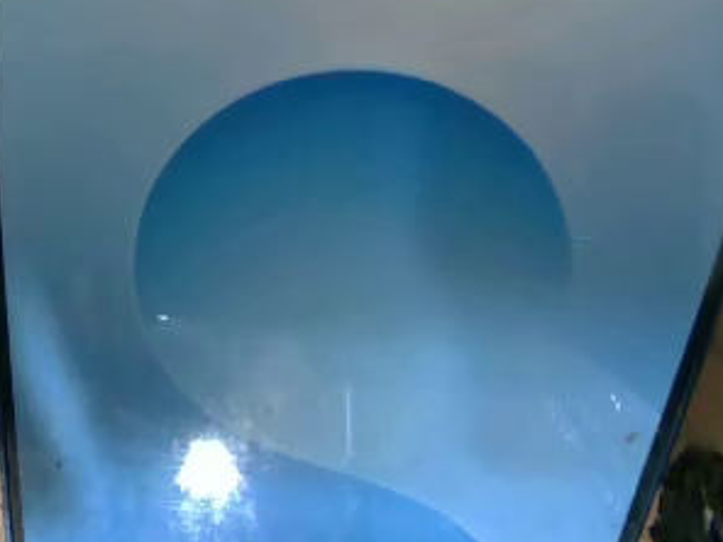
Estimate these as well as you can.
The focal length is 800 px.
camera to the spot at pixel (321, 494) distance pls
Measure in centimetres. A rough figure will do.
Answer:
~9 centimetres.
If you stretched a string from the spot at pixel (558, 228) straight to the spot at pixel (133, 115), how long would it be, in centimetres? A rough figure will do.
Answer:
~4 centimetres.
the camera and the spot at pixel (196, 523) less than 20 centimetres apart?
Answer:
Yes.
